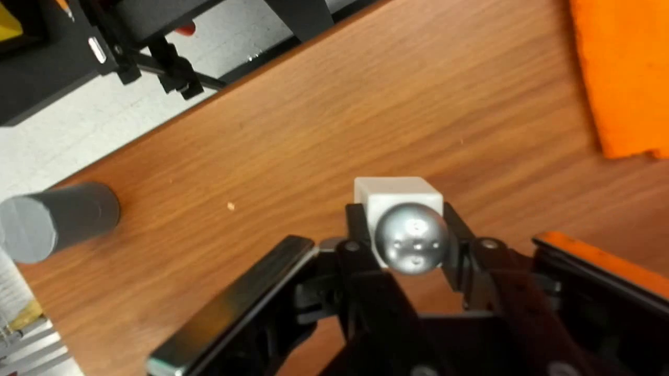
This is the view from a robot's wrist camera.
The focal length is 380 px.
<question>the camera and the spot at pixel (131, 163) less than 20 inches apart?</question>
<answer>Yes.</answer>
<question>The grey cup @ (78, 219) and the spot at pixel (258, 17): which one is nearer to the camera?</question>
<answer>grey cup @ (78, 219)</answer>
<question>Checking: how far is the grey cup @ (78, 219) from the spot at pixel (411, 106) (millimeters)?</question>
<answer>230</answer>
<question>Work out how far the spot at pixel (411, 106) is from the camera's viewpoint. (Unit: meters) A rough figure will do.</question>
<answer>0.26</answer>
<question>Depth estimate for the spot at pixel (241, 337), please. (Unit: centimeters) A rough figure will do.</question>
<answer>9</answer>
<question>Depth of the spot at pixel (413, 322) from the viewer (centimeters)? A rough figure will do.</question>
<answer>8</answer>
